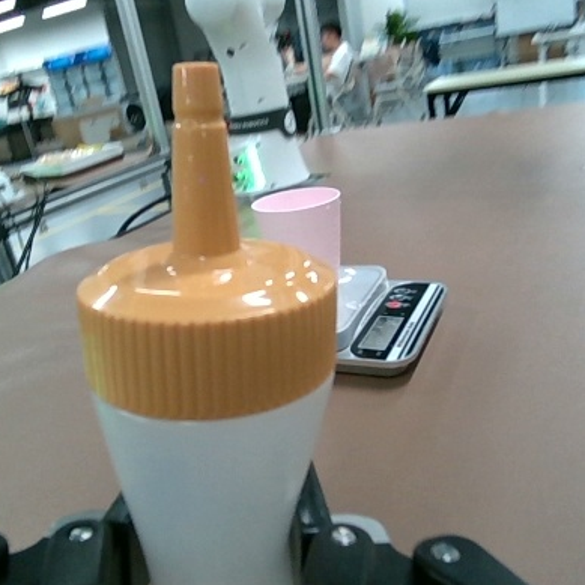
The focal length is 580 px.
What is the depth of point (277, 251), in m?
0.110
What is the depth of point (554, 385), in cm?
39.0
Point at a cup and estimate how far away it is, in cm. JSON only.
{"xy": [297, 223], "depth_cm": 46.5}
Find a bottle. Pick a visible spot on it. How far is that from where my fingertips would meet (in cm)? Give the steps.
Where the fingertips would meet: at (231, 489), depth ≈ 16.4 cm
Bottle: at (214, 412), depth ≈ 9.4 cm
Ahead = object depth - fingertip depth = 9.4 - 16.4 = -7.0 cm
Right of the fingertips ≈ 0.2 cm
Down from the fingertips ≈ -3.8 cm
Total distance = √(ahead² + right² + down²) = √((-7.0)² + 0.2² + (-3.8)²) = 8.0 cm
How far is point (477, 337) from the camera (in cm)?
46.7
